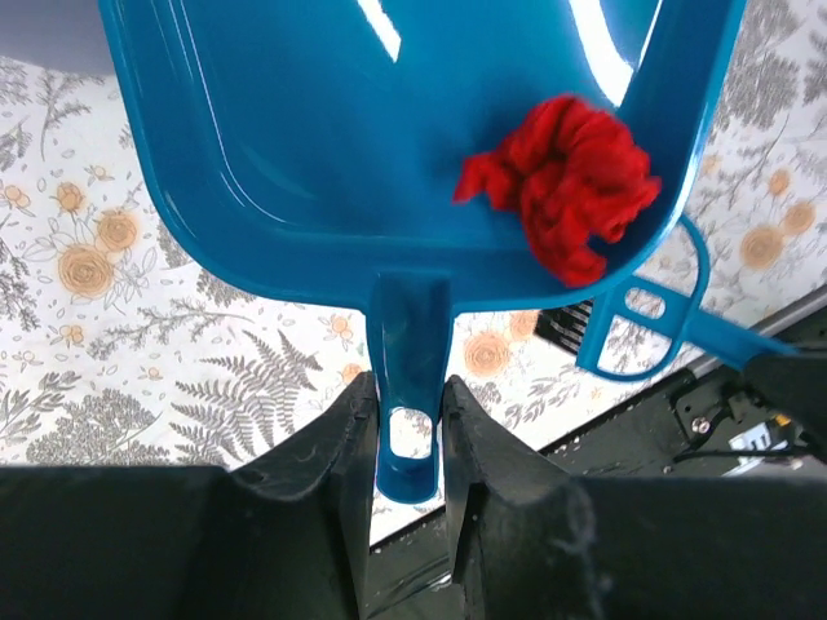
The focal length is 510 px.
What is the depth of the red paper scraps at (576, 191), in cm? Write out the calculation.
Actual size ≈ 3.3 cm
Endpoints: (506, 138), (625, 228)
Size in pixels = √((625 - 506)² + (228 - 138)²) = 149 px
Distance = focal length × actual size / size in pixels = 510 × 3.3 / 149 = 11.3 cm
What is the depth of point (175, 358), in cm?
40.8
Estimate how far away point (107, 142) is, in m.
0.364
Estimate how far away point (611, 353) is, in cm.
44.9
